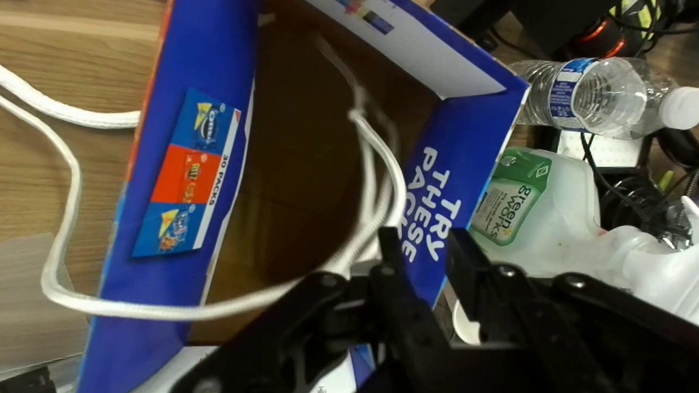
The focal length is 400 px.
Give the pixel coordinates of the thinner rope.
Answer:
(201, 313)

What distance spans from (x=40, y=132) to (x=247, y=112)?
0.238 metres

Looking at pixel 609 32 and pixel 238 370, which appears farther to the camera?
pixel 609 32

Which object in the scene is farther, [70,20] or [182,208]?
[70,20]

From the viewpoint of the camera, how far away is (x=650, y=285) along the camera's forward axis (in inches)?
10.44

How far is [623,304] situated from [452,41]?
12.9 centimetres

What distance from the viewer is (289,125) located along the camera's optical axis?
39.9 centimetres

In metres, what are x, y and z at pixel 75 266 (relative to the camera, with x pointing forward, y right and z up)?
(0.393, -0.266, -0.068)

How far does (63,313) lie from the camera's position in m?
0.403

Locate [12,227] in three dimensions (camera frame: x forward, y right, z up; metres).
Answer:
(0.370, -0.308, -0.029)

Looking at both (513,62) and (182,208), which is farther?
(513,62)

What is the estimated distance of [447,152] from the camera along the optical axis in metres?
0.240

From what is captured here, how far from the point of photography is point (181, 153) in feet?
0.614

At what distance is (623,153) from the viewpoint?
48.3cm

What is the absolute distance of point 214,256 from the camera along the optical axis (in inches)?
10.07

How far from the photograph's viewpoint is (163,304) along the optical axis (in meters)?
0.218

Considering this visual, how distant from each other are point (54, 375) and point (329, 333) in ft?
1.349

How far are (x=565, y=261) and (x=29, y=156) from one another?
46.7 centimetres
